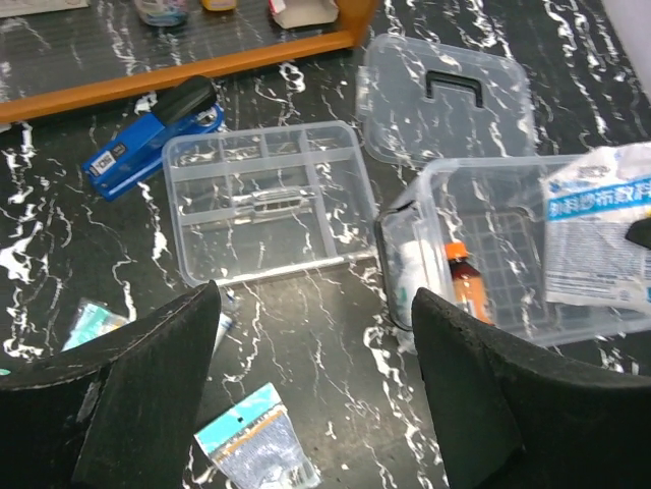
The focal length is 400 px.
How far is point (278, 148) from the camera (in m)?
0.44
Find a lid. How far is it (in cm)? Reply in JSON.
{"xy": [432, 101], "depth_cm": 50.3}
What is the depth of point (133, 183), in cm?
39.7
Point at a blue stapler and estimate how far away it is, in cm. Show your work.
Pixel: (188, 109)
Edge pixels: (90, 181), (215, 93)
Span in the image = √((215 - 90)² + (181 - 93)²) = 153 px
Physical span ≈ 14.3 cm
Distance = focal length × physical span / span in the image = 400 × 14.3 / 153 = 37.4 cm
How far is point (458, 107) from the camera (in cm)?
51.2
